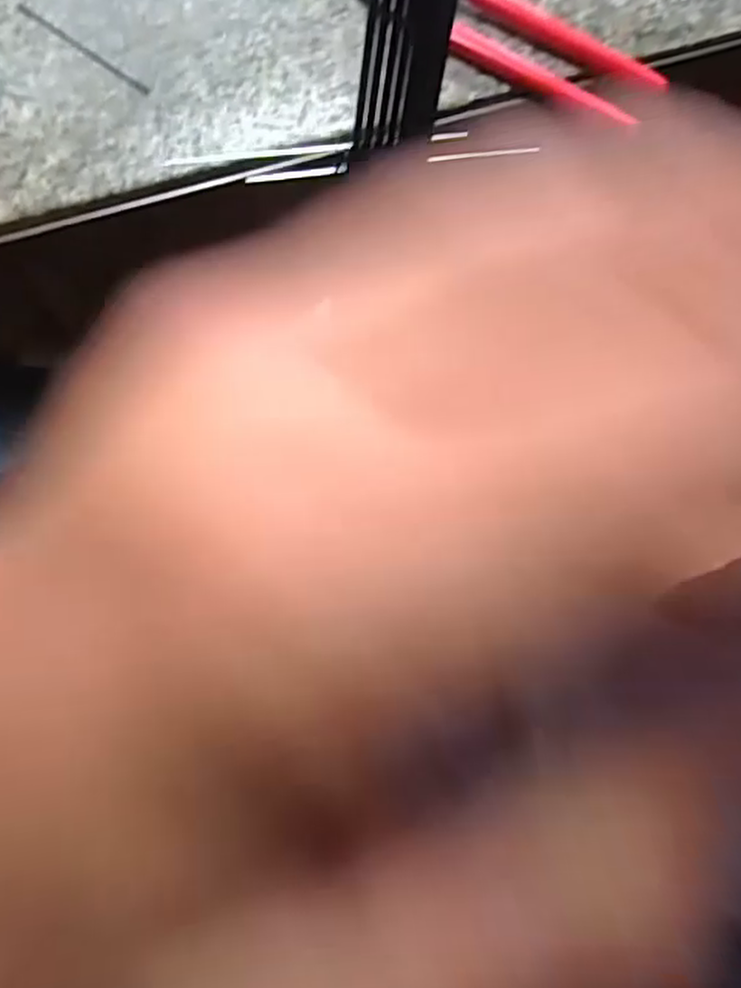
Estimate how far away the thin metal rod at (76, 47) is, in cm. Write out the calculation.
Opposite edges: (16, 5), (149, 94)
Physical size ~ 8.4 cm
Size in the image = sqrt((149 - 16)**2 + (94 - 5)**2) = 160 px
Focal length ~ 720 px
Depth = focal length * physical size / size in the image = 720 * 8.4 / 160 = 37.8 cm
